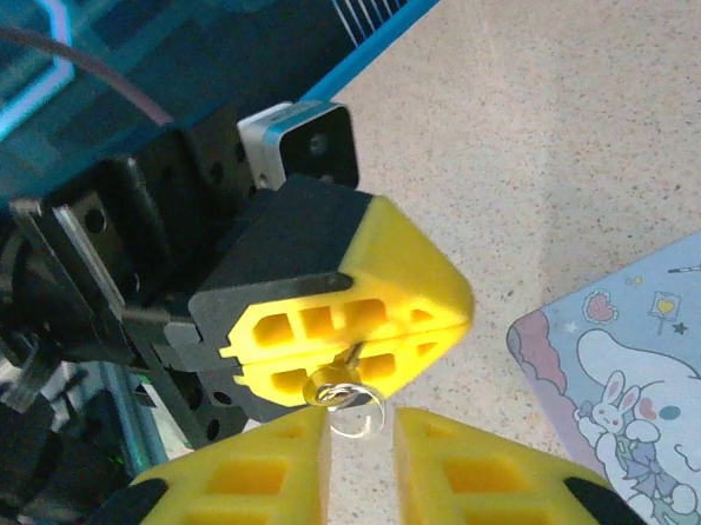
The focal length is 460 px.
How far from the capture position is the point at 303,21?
25.31 inches

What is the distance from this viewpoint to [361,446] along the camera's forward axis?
330mm

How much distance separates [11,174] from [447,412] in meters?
0.561

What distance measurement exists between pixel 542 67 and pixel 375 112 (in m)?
0.193

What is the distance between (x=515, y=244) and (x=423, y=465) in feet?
1.066

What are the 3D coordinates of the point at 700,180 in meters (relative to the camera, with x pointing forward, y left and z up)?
(0.324, -0.251, 0.059)

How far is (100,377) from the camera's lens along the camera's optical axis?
1.599 feet

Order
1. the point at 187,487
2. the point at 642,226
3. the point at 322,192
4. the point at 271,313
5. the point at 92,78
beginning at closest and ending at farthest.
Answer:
the point at 187,487
the point at 271,313
the point at 322,192
the point at 642,226
the point at 92,78

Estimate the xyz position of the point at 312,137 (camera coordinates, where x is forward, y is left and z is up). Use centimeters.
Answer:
(18.6, 1.5, 5.1)

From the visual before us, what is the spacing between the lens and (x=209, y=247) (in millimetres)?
135

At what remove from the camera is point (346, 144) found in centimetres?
20.0

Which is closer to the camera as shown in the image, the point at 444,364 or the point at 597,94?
the point at 444,364

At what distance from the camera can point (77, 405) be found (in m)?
0.480

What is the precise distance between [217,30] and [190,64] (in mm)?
56

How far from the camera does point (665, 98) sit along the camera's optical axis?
14.90 inches

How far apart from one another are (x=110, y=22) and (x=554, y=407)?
597 mm

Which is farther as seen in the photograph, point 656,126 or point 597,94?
point 597,94

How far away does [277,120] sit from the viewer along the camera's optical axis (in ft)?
0.610

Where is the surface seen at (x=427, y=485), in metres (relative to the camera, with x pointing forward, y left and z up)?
(0.062, -0.010, -0.030)

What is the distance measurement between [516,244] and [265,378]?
290 millimetres

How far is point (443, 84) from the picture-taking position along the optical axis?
53.2 centimetres

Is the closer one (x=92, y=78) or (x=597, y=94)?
(x=597, y=94)

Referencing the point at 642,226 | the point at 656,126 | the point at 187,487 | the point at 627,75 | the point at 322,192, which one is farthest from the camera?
the point at 627,75
